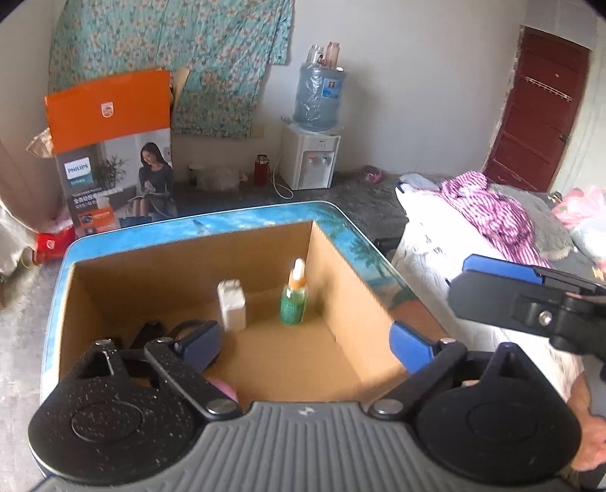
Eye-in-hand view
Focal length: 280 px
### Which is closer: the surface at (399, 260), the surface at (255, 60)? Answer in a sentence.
That's the surface at (399, 260).

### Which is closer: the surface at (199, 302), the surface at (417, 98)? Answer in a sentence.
That's the surface at (199, 302).

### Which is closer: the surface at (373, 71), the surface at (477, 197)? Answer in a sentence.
That's the surface at (477, 197).

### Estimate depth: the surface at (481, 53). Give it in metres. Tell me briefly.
Around 1.61 m.

